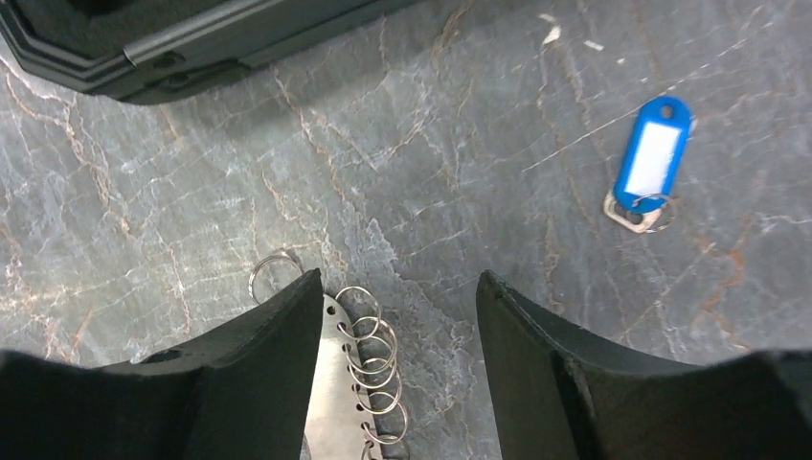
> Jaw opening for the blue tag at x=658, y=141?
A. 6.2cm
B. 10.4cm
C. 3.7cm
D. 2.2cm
D.
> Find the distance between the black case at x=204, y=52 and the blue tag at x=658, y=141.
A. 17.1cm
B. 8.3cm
A.
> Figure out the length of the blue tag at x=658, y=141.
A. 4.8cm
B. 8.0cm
A.
